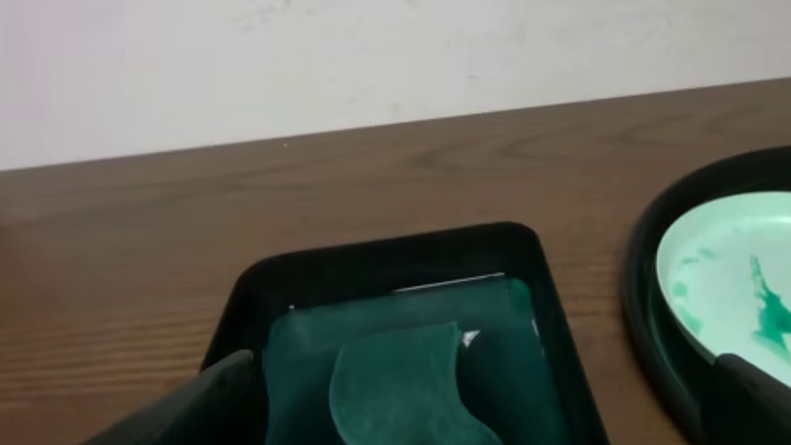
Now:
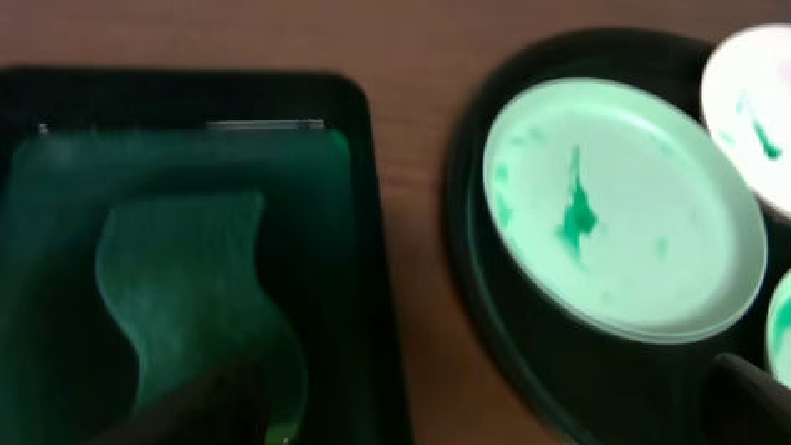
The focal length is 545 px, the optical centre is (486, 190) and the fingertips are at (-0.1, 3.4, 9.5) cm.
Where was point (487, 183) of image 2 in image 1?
[668, 299]
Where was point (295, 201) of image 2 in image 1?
[488, 348]
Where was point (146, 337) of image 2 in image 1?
out of view
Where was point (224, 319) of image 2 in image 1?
[434, 426]
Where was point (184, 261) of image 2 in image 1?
[398, 382]
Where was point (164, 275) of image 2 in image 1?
[383, 396]
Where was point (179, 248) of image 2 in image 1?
[393, 371]
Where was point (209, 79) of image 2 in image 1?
[410, 244]
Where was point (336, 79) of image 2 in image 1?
[509, 224]
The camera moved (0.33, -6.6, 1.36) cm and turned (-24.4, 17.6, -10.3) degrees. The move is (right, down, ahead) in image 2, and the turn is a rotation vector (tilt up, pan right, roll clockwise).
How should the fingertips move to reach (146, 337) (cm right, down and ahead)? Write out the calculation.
In image 1: out of view, so can't triangulate
Depth ≈ 22.4 cm
Right of the camera ≈ -14.2 cm
Down from the camera ≈ 6.1 cm
From the fingertips = (right, down, depth) − fingertips = (-14.2, 6.1, 22.4) − (-0.1, 3.4, 9.5) = (-14.1, 2.7, 12.9) cm
Is that point where the fingertips would close? no
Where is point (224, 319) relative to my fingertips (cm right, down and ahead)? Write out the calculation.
In image 1: (434, 426)
Lens distortion: small
With the camera's turn undone = (434, 426) rotated by (24.4, -17.6, 10.3) degrees = (243, 161)
Parallax in y = 161 − 319 = -158 px
Pixels from centre = 161 − 190 = -29 px
Depth = (focal length × move down − pixels from centre × move ahead) / parallax = (545 × (-6.6) − (-29) × 1.36) / (-158) = (-3597 − (-39.44)) / (-158) = -3557.56 / (-158) = 22.5 cm
Right of the camera = (x − centre x) × depth / focal length = (224 − 486) × 22.5 / 545 = -10.8 cm
Down from the camera = (y − centre y) × depth / focal length = (319 − 190) × 22.5 / 545 = 5.3 cm
From the fingertips = (right, down, depth) − fingertips = (-10.8, 5.3, 22.5) − (-0.1, 3.4, 9.5) = (-10.7, 1.9, 13.0) cm
Is that point where the fingertips would close? no
